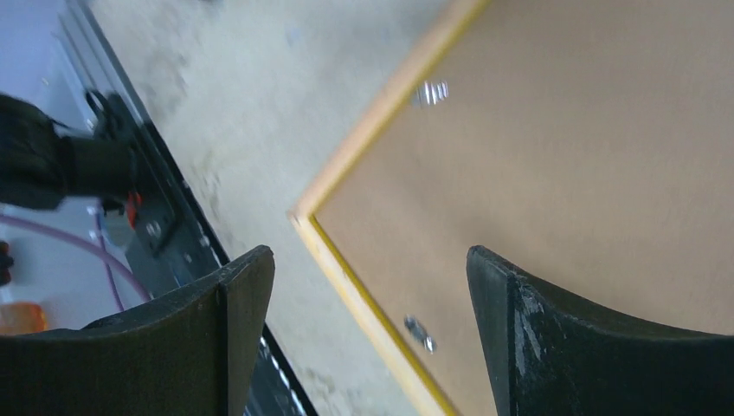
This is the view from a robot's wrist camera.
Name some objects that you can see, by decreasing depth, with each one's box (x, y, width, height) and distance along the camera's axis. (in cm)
- orange plastic object: [0, 302, 48, 33], 53.8 cm
- small metal screw: [404, 315, 33, 39], 21.9 cm

